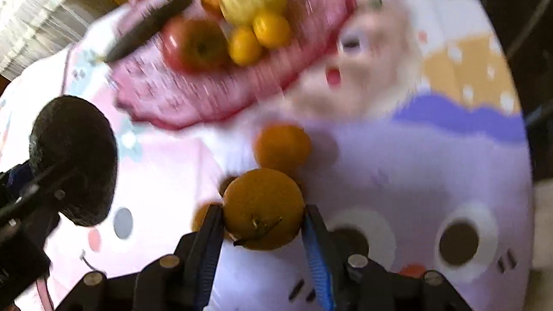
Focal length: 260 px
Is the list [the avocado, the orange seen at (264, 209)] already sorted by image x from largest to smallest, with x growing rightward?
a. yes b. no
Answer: b
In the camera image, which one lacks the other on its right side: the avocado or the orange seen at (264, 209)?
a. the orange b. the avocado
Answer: a
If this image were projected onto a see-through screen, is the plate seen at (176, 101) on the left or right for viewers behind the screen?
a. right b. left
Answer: a
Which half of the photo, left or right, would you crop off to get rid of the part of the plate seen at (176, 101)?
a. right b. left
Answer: b
